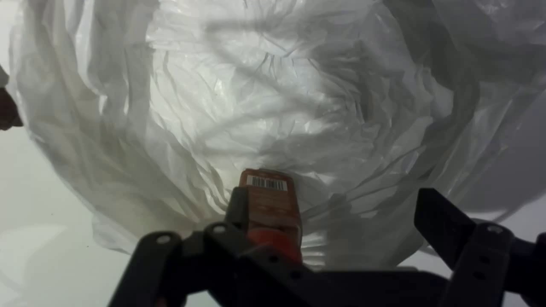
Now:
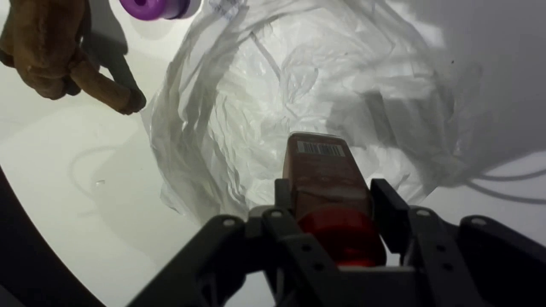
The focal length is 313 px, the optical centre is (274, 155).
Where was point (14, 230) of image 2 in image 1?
out of view
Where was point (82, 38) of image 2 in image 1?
out of view
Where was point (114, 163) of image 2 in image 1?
[8, 218]
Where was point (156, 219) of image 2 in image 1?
[94, 290]
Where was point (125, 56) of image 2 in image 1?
out of view
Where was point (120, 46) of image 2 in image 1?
out of view
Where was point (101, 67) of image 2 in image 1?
out of view
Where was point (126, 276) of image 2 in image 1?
out of view
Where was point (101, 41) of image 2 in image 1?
out of view
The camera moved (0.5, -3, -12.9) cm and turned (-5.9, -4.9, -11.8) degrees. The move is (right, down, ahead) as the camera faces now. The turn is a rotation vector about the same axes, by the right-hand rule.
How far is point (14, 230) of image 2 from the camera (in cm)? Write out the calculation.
In image 1: out of view, so can't triangulate
Depth ≈ 143.7 cm
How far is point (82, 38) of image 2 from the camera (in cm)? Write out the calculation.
In image 1: out of view, so can't triangulate
Depth ≈ 34.7 cm
